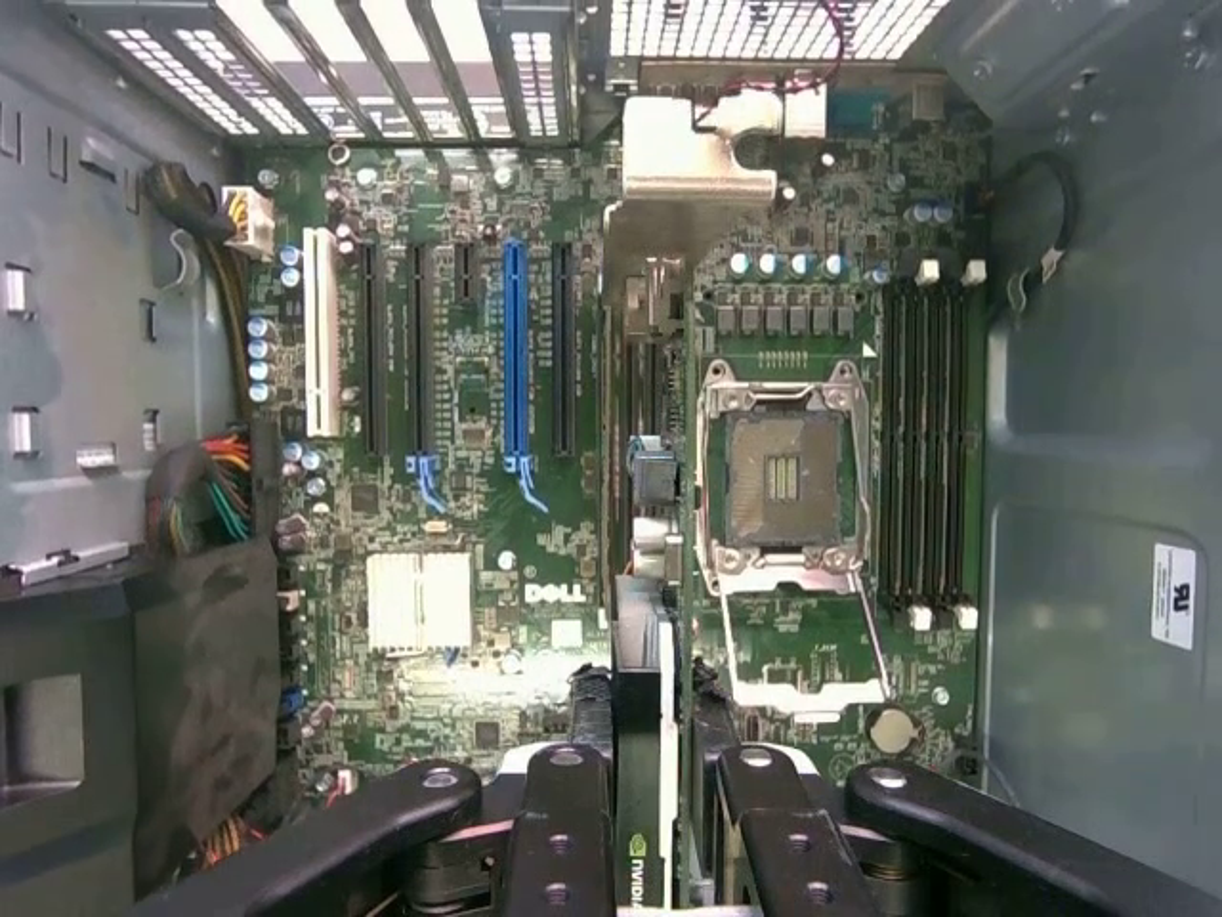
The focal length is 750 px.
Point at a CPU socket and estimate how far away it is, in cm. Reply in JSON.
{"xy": [783, 469], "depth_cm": 32.9}
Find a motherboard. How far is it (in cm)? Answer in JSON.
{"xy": [426, 304], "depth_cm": 32.2}
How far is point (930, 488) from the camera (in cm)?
33.1
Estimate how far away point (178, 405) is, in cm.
28.2
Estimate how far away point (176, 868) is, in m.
0.239
